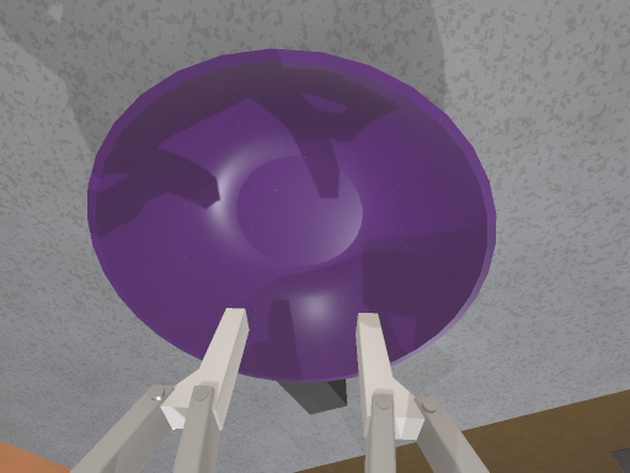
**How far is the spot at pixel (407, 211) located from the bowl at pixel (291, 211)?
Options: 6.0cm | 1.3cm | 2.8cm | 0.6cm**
6.0cm

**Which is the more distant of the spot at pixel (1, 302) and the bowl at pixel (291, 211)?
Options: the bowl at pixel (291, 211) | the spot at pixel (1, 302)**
the spot at pixel (1, 302)

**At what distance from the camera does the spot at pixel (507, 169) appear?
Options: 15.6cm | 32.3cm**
15.6cm

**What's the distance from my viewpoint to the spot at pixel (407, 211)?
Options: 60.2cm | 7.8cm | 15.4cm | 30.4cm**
15.4cm

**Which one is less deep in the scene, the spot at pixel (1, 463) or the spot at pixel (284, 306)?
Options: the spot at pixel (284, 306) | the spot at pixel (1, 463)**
the spot at pixel (284, 306)

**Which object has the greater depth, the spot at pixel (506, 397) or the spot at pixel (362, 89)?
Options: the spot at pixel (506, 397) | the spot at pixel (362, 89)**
the spot at pixel (506, 397)

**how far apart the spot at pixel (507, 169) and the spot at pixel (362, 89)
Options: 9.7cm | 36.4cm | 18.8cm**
9.7cm

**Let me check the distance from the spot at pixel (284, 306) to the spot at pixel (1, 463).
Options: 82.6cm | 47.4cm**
47.4cm

